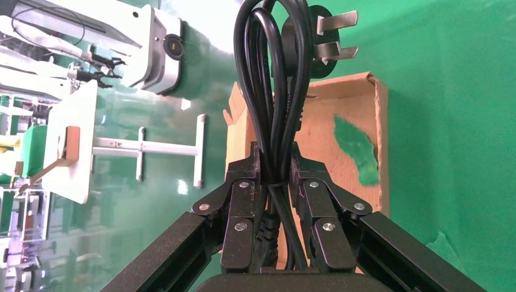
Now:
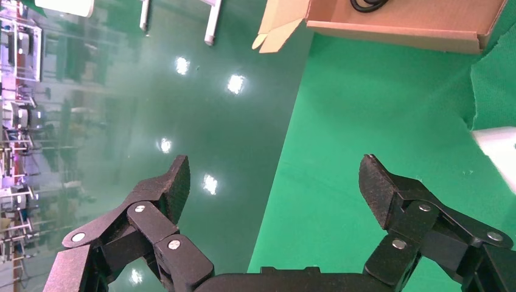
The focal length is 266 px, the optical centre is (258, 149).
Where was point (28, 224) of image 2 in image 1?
out of view
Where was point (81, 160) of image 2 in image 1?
out of view
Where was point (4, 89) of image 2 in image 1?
[10, 254]
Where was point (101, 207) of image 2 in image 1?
out of view
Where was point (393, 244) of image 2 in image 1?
on the gripper
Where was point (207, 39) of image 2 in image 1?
[196, 184]
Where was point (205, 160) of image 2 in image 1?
out of view
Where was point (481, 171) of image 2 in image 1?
out of view
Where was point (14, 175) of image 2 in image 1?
out of view
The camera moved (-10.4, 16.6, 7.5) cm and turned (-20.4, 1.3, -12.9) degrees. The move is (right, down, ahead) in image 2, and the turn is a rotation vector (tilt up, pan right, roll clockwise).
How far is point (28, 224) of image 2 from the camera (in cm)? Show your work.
In image 1: out of view, so can't triangulate
Depth ≈ 334.2 cm
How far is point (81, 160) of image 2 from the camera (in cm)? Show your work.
In image 1: out of view, so can't triangulate
Depth ≈ 282.8 cm
